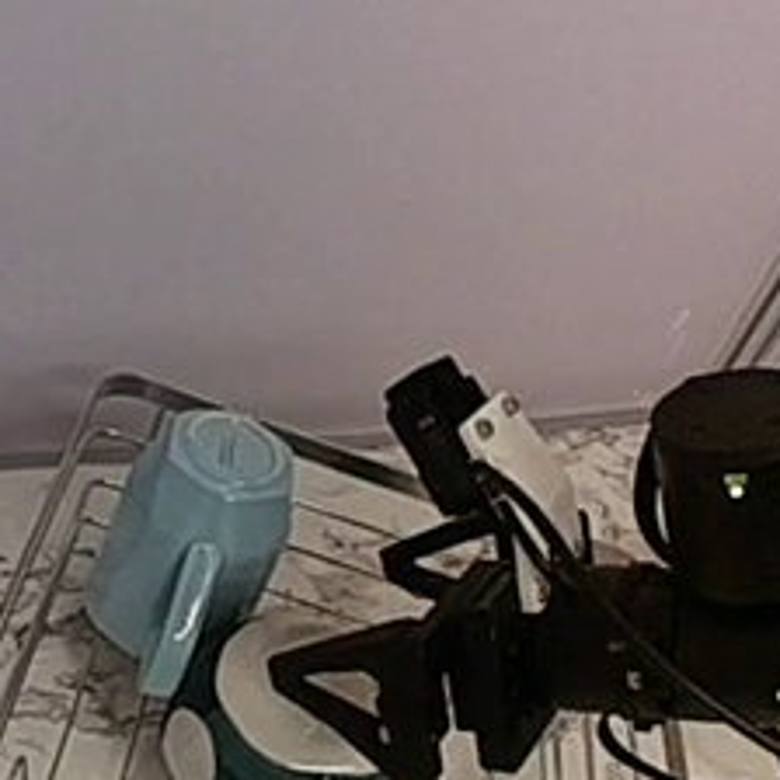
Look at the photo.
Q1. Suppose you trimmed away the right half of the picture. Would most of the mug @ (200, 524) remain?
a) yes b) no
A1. a) yes

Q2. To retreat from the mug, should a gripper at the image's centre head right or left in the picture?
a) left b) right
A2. b) right

